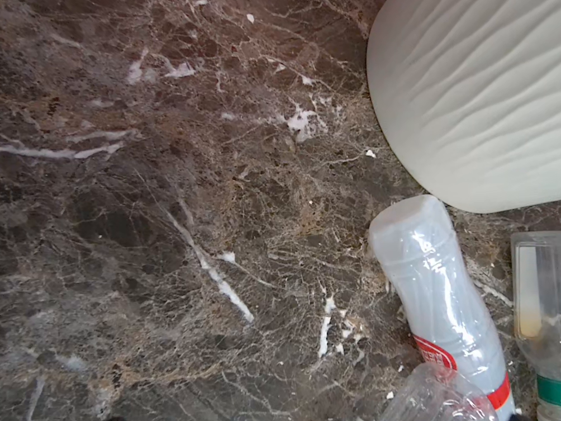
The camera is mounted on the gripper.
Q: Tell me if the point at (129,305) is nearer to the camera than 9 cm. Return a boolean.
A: False
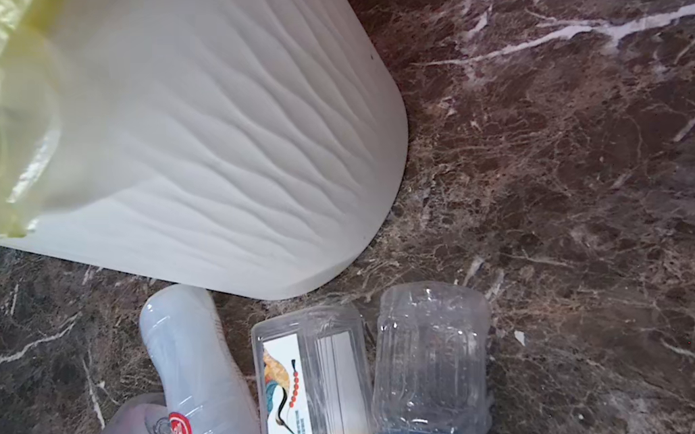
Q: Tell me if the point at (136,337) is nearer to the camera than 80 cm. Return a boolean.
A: True
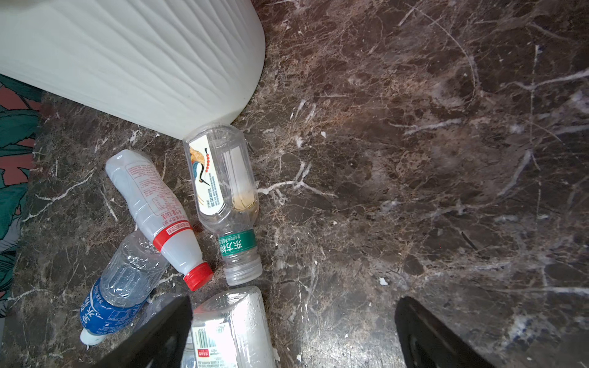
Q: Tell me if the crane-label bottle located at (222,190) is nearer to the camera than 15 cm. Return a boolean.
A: False
